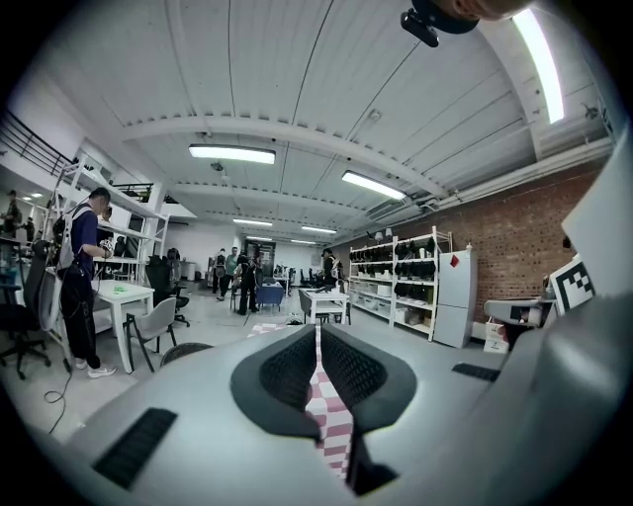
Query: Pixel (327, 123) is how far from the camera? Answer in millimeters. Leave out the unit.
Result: 1483
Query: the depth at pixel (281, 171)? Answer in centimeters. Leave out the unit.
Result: 254.6
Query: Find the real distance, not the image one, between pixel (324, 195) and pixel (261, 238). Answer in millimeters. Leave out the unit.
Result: 2594
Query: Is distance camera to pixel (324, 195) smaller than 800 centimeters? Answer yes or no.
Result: yes
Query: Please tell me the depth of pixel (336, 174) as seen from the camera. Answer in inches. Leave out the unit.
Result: 101.0
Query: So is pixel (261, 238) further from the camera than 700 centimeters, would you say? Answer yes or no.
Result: no
